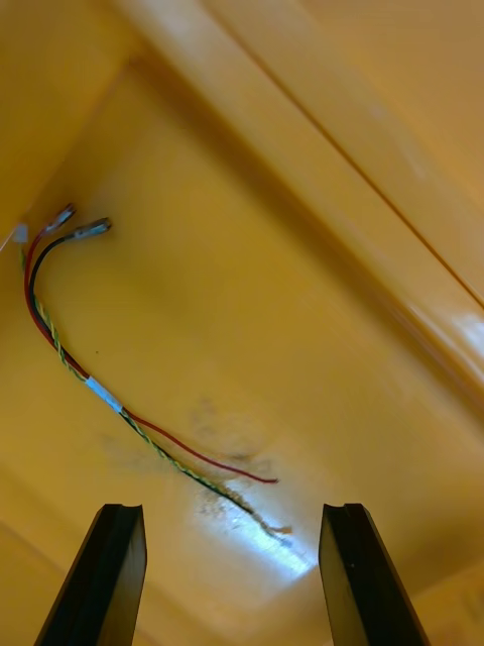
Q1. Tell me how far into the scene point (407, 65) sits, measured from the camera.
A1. 147 millimetres

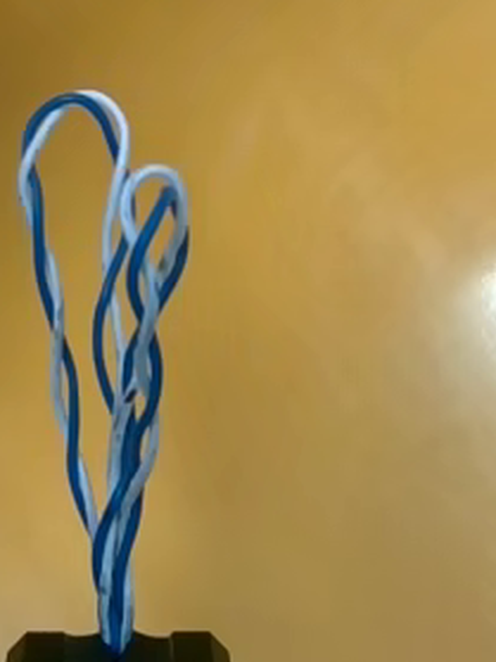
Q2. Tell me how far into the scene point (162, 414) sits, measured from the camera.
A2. 144 millimetres

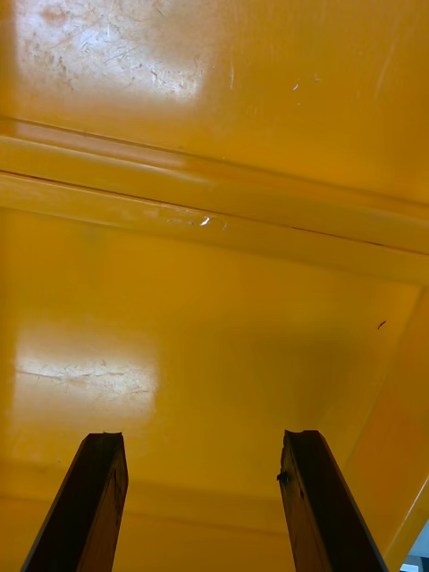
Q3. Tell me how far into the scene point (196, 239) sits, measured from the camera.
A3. 159 millimetres

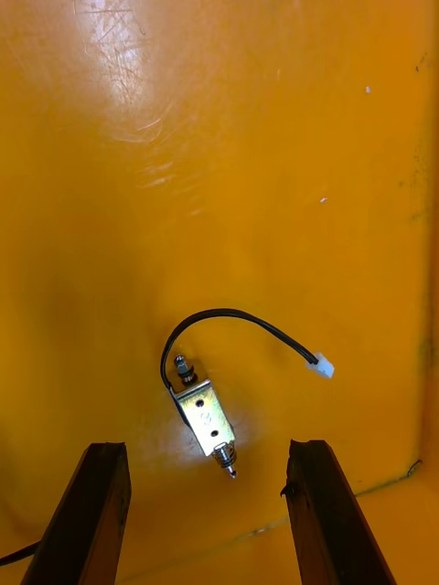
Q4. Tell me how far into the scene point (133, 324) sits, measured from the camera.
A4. 128 millimetres

